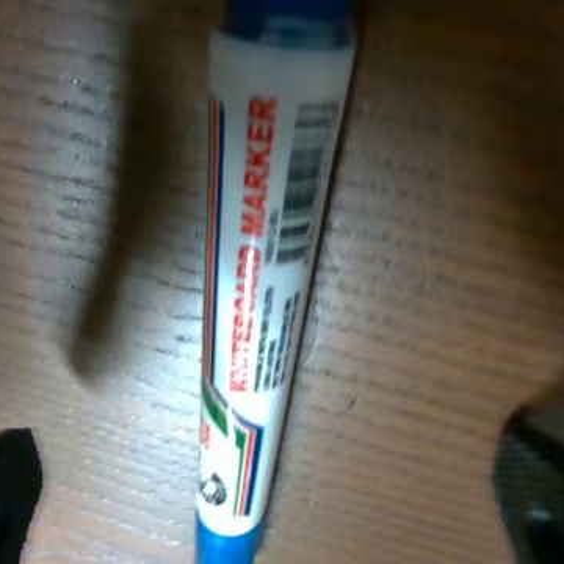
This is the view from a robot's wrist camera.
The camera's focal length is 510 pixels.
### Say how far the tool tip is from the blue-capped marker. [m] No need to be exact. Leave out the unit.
0.07

